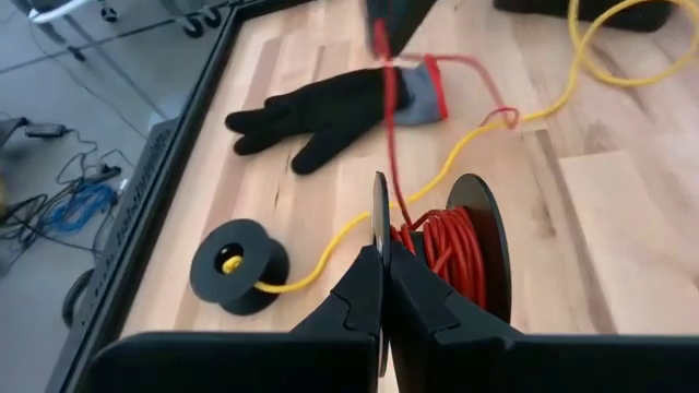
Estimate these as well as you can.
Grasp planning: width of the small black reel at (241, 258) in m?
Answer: I'd estimate 0.072 meters.
